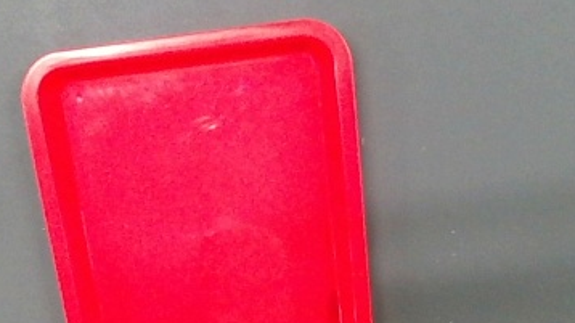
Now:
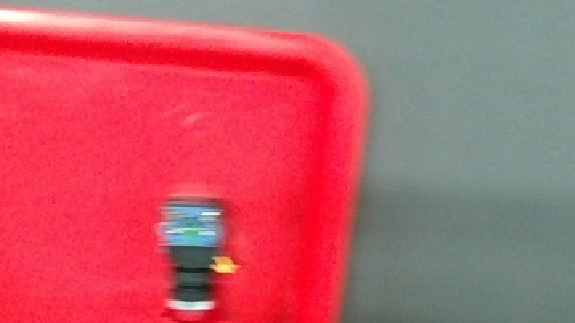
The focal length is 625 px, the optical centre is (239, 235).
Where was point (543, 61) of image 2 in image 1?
[474, 4]
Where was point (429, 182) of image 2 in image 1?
[413, 108]
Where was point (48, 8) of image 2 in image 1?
[119, 43]
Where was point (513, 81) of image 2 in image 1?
[456, 22]
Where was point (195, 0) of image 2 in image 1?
[219, 15]
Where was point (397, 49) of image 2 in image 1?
[368, 18]
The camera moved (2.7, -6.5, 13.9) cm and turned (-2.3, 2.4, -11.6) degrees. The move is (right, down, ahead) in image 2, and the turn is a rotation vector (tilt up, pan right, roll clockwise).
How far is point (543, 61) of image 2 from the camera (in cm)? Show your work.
Match in image 1: (474, 4)
Lens distortion: small
Corrected for the turn = (474, 4) rotated by (2.3, -2.4, 11.6) degrees = (492, 29)
Disparity in x = 492 - 543 = -51 px
Pixels from centre = 492 - 239 = 253 px
Depth = (focal length * move right - pixels from centre * move ahead) / disparity = (625 * 2.7 - 253 * 13.9) / (-51) = (1687.5 - 3516.7) / (-51) = -1829.2 / (-51) = 35.9 cm
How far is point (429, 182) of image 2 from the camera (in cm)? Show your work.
Match in image 1: (413, 108)
Lens distortion: small
Corrected for the turn = (413, 108) rotated by (2.3, -2.4, 11.6) degrees = (411, 118)
Disparity in y = 118 - 182 = -64 px
Pixels from centre = 118 - 235 = -117 px
Depth = (focal length * move down - pixels from centre * move ahead) / disparity = (625 * (-6.5) - (-117) * 13.9) / (-64) = (-4062.5 - (-1626.3)) / (-64) = -2436.2 / (-64) = 38.1 cm
